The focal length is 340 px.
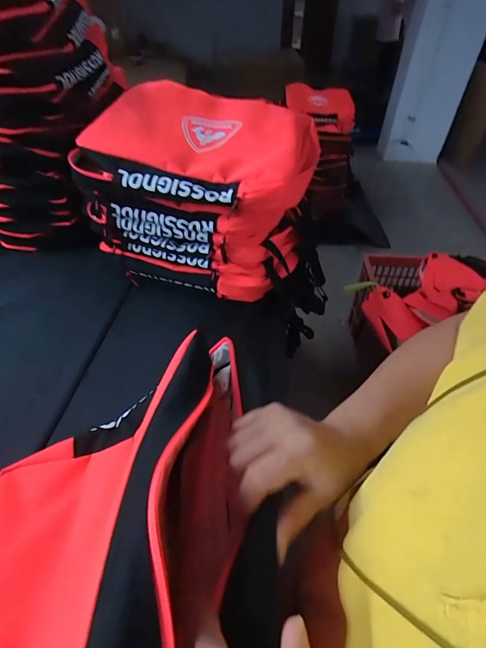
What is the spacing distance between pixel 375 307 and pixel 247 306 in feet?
1.97

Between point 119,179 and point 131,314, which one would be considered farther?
point 131,314

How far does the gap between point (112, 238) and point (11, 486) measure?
0.58 metres

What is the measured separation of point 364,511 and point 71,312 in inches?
31.05

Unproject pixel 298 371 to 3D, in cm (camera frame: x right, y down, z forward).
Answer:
(14.4, 12.4, 89.6)

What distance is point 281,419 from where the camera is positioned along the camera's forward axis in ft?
0.89

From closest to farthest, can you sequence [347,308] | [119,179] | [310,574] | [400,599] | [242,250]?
[400,599], [310,574], [119,179], [242,250], [347,308]

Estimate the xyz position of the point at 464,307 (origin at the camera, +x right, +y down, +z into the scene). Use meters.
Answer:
(0.870, -0.065, 1.347)

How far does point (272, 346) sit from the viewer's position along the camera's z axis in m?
0.89

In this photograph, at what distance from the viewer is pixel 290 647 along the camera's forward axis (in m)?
0.16

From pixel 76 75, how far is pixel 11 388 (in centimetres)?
77.5

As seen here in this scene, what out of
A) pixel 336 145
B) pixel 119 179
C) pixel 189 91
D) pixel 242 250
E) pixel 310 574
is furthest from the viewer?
pixel 336 145

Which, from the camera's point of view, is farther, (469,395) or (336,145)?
(336,145)

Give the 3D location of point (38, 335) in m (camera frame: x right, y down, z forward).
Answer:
(-0.462, 0.027, 0.774)

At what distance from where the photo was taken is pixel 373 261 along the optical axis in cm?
162.8

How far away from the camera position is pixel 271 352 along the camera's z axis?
888mm

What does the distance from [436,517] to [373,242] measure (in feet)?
8.78

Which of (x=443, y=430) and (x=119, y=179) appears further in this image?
(x=119, y=179)

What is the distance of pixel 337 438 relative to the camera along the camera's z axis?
0.914 feet

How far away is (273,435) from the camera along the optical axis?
0.25 metres

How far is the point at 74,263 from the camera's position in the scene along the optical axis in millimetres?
947

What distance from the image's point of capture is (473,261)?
158.5cm

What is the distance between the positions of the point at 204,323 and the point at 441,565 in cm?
71.0
